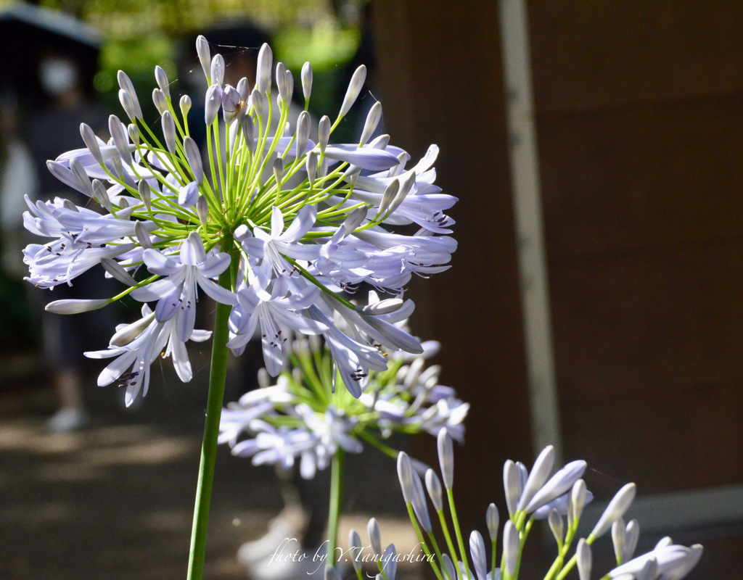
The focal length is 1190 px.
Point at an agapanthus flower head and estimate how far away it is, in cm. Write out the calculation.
Location: (247, 220)
Endpoints: (30, 203), (455, 244)
Span in the image = √((455 − 30)² + (244 − 203)²) = 427 px
Real span ≈ 19.3 cm
Depth = focal length × real span / span in the image = 1190 × 19.3 / 427 = 53.8 cm
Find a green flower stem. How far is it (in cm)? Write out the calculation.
Location: (335, 504)
Endpoints: (329, 565), (339, 449)
Span in the image = √((339 − 329)² + (565 − 449)²) = 116 px
Real span ≈ 7.3 cm
Depth = focal length × real span / span in the image = 1190 × 7.3 / 116 = 74.9 cm
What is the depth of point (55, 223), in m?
0.532
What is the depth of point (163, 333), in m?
0.551
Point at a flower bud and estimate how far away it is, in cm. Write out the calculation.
Location: (75, 306)
Endpoints: (43, 309), (107, 303)
Span in the image = √((107 − 43)² + (309 − 303)²) = 64 px
Real span ≈ 2.8 cm
Depth = focal length × real span / span in the image = 1190 × 2.8 / 64 = 52.1 cm
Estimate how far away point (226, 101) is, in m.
0.540
